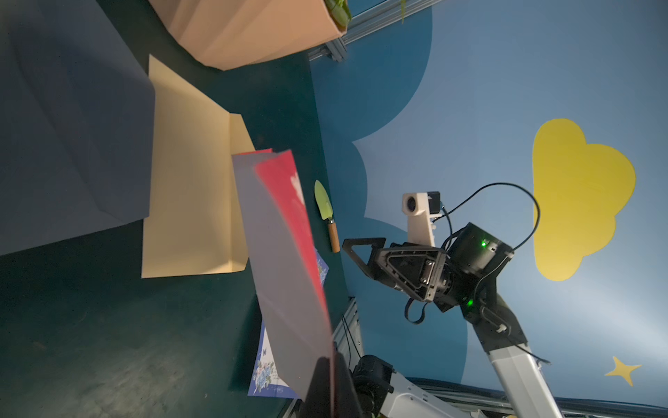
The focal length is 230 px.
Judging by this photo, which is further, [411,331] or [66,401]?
[411,331]

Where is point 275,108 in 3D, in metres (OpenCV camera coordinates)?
(-0.104, -0.206, 0.446)

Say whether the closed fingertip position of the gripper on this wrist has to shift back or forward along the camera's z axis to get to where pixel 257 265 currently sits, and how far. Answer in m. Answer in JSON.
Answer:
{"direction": "forward", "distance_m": 0.025}

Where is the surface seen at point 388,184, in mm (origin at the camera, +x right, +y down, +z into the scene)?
(162, -101, 650)

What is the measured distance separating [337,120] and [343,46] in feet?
0.54

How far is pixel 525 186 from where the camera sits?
0.55 metres

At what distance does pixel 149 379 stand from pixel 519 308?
760mm

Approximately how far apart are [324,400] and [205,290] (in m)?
0.26

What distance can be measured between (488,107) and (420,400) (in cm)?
59.9

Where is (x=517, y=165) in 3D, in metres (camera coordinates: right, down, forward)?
(0.437, -0.128, 0.542)

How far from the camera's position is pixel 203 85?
299 mm

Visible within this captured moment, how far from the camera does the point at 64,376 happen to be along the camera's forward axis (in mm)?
166

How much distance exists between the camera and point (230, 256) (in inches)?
12.36

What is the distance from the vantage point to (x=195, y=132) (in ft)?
0.92

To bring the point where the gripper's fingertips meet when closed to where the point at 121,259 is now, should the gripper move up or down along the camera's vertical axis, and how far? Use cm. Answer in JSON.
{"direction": "up", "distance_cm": 2.2}

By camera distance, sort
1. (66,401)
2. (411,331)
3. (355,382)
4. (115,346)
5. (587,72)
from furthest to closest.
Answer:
(411,331) → (587,72) → (355,382) → (115,346) → (66,401)

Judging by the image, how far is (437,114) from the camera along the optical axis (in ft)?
1.90

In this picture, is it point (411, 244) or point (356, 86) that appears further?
point (356, 86)

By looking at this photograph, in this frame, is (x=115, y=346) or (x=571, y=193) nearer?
(x=115, y=346)

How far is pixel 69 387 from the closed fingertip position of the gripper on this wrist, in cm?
21.1

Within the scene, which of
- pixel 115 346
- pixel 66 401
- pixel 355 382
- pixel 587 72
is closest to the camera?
pixel 66 401

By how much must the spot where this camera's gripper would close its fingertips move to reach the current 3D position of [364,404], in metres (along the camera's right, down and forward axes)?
(0.062, 0.249, 0.320)

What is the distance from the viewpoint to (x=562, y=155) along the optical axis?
1.680 feet

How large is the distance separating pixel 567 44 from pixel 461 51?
0.19 metres

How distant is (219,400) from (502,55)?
0.79 m

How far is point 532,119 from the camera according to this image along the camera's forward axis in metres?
0.52

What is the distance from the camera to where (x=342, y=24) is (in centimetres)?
27.2
